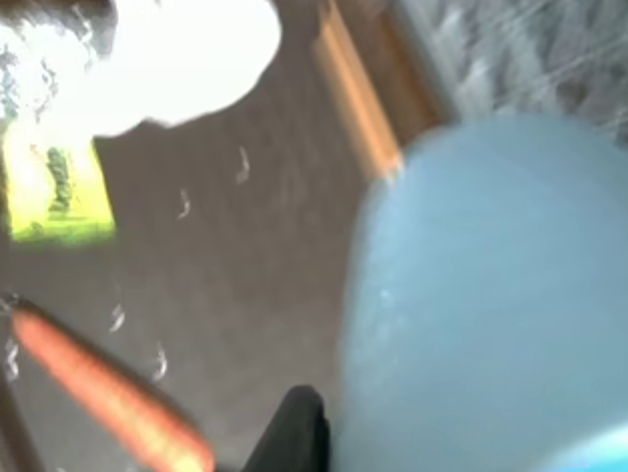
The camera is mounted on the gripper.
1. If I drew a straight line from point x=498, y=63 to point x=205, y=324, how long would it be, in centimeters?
approx. 24.6 cm
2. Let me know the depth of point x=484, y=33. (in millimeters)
approx. 407 mm
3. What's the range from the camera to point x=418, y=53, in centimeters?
approx. 45.1 cm
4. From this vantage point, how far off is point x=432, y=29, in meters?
approx. 0.427 m
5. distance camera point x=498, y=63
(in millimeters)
approx. 411 mm
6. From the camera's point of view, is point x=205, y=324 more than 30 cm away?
yes
